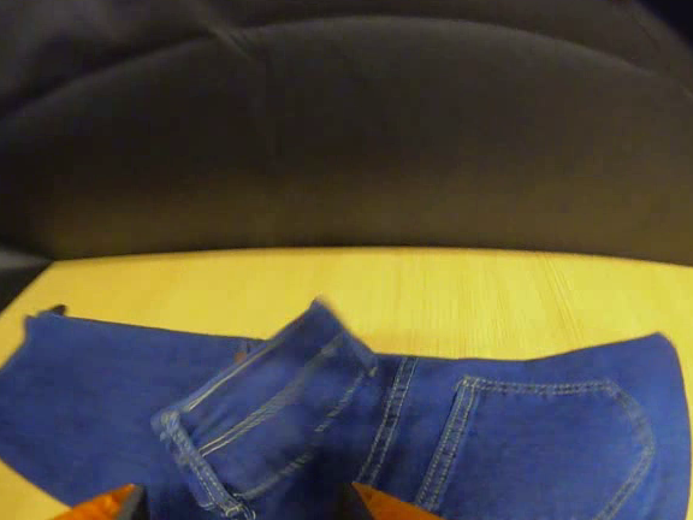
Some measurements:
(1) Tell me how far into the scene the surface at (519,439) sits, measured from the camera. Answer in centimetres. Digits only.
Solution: 20.1
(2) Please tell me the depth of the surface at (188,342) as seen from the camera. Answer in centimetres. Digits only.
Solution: 31.2
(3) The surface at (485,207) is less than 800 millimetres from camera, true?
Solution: Yes.
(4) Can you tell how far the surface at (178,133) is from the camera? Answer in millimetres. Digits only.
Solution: 307
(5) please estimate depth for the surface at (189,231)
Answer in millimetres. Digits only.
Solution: 413
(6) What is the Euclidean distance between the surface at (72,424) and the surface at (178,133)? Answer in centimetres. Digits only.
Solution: 31.3
